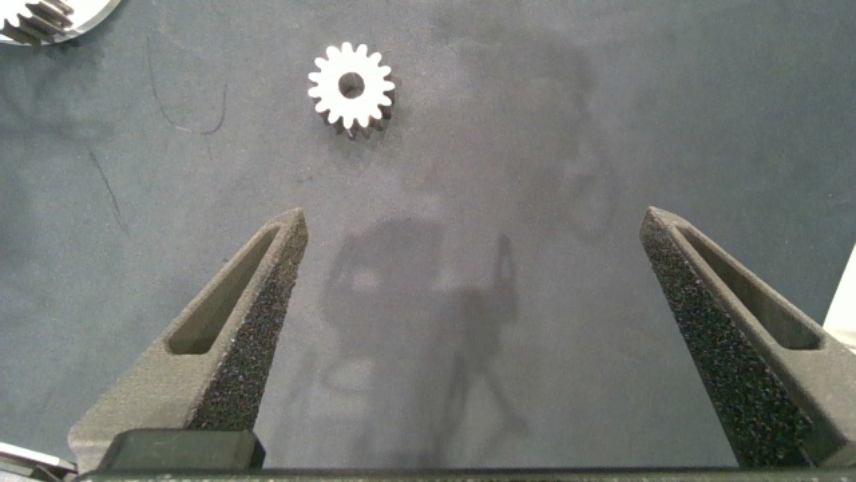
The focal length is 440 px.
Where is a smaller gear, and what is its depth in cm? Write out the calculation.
Location: (352, 87)
Edge pixels: (321, 58), (381, 111)
Size in the image = sqrt((381 - 321)**2 + (111 - 58)**2) = 80 px
Actual size ~ 4.6 cm
Distance from the camera = focal length * actual size / size in the image = 440 * 4.6 / 80 = 25.3 cm
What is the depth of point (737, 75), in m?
0.302
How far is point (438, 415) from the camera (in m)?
0.297
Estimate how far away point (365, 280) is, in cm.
28.9
